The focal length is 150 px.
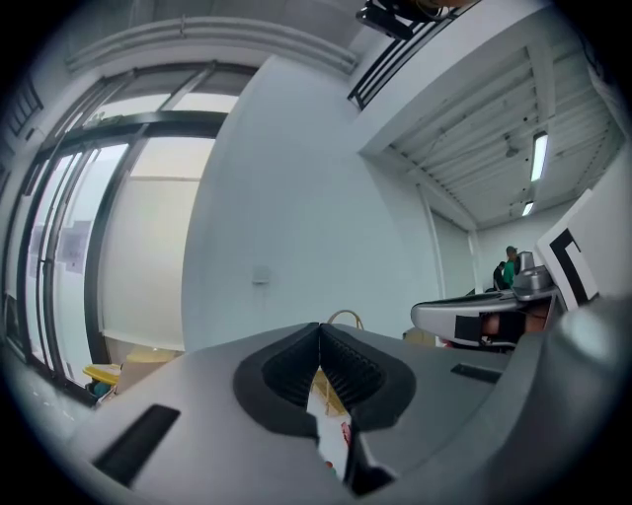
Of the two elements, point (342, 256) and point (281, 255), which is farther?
point (342, 256)

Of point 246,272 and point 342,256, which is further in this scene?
point 342,256

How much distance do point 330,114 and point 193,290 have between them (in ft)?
6.40

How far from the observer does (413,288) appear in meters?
1.24

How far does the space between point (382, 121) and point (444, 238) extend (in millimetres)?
2272

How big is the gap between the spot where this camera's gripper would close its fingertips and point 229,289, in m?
0.68

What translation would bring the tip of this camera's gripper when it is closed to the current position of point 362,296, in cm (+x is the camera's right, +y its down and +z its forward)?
(28.6, 25.7, 84.3)

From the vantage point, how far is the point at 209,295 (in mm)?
579

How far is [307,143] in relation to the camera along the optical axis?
1.03m

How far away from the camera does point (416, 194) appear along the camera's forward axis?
1717 mm

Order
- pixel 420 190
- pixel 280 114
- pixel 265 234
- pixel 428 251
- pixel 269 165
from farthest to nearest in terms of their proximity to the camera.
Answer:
pixel 420 190 > pixel 428 251 > pixel 280 114 > pixel 269 165 > pixel 265 234

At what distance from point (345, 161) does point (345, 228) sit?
65.5 centimetres

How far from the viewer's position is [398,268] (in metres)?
1.18

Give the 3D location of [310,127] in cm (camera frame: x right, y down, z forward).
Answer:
(-7.4, -108.8, 110.1)

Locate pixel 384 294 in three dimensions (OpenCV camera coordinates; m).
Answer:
(0.494, 0.334, 1.047)

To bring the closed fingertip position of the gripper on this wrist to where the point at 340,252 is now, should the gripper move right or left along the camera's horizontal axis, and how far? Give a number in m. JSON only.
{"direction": "right", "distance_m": 0.128}

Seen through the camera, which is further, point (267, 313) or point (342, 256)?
point (342, 256)

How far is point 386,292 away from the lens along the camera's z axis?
1063 mm

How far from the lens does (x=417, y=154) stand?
1554 mm

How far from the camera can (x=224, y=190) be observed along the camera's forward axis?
0.70 meters

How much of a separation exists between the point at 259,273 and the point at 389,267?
3.164 feet

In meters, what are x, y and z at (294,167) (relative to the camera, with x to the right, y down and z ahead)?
(-0.165, -0.567, 0.932)

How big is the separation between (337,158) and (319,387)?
1496 mm

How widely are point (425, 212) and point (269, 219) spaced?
6.456 ft

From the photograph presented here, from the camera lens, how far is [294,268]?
0.79 metres

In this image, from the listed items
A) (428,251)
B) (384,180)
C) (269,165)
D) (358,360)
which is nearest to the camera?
(358,360)

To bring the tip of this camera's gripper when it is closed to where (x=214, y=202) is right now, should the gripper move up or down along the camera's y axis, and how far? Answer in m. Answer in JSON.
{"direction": "up", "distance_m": 0.302}
